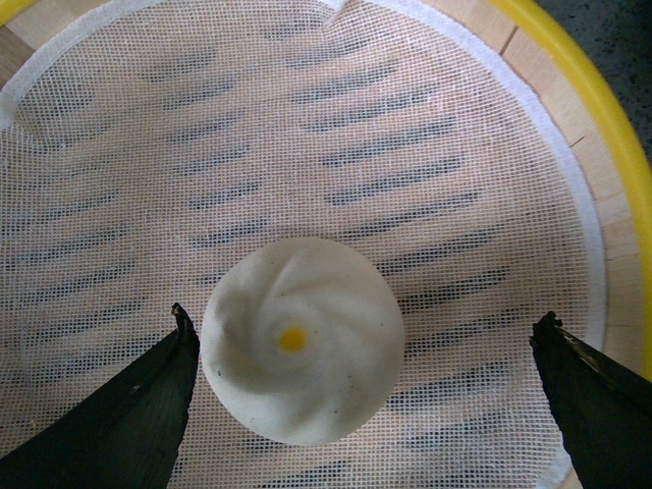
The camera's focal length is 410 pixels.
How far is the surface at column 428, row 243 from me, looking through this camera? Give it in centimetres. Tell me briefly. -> Maybe 13.4cm.
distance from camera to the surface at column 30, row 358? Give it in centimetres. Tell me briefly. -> About 13.2cm from the camera.
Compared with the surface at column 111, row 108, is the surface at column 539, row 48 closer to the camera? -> Yep
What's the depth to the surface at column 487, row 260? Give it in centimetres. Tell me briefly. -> 13.2cm, roughly.
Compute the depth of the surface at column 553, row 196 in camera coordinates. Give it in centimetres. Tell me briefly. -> Estimated at 12.4cm.
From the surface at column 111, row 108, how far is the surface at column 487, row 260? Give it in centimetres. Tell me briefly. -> That's roughly 14.1cm.
